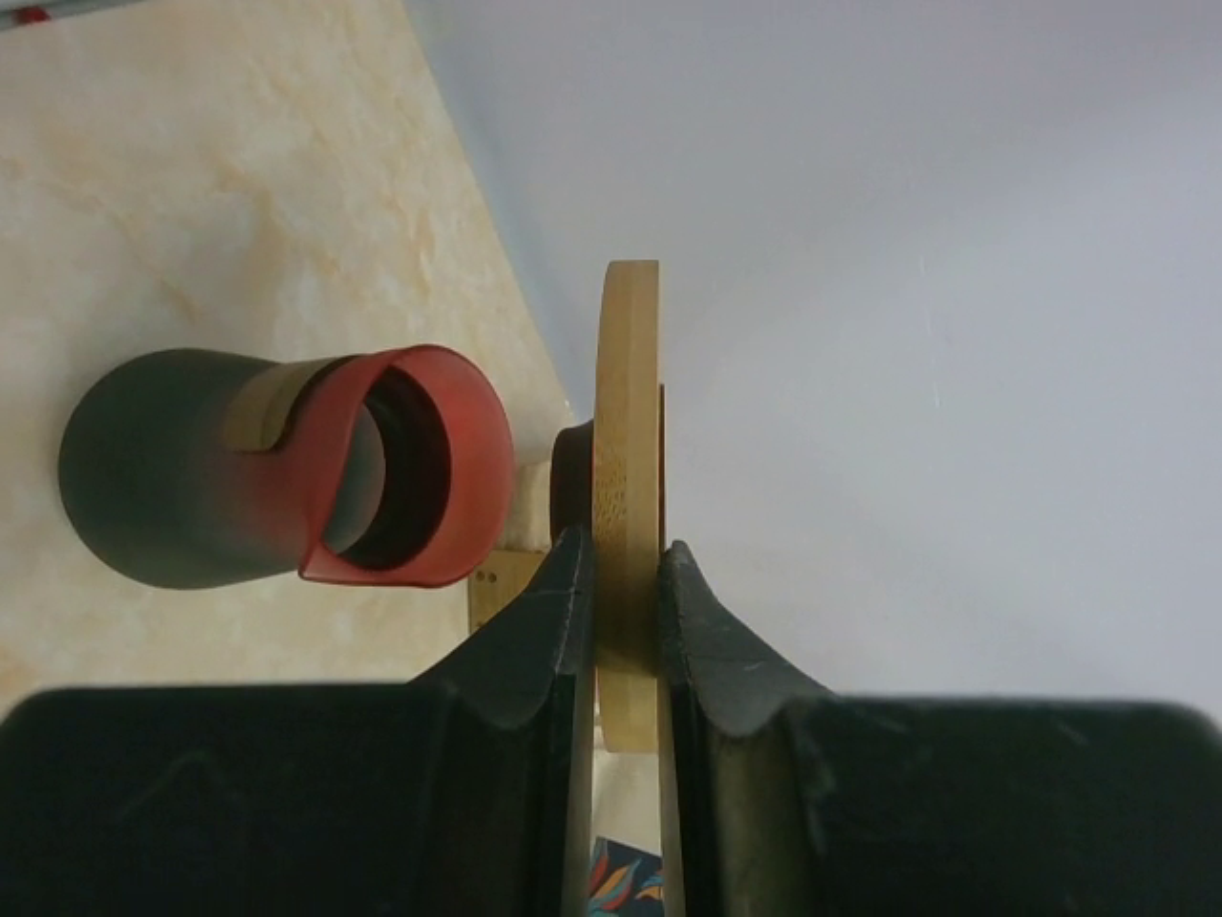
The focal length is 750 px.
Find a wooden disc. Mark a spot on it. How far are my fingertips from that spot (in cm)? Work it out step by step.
Where the fingertips would meet: at (625, 556), depth: about 14.9 cm
Wooden disc: at (625, 377), depth: about 13.6 cm
Ahead = object depth - fingertip depth = 13.6 - 14.9 = -1.3 cm
Right of the fingertips: about 0.0 cm
Down from the fingertips: about -3.4 cm
Total distance = sqrt(ahead^2 + right^2 + down^2) = sqrt((-1.3)^2 + 0.0^2 + (-3.4)^2) = 3.6 cm
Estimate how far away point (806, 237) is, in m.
0.403
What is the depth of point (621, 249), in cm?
44.9
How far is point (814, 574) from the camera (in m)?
0.558
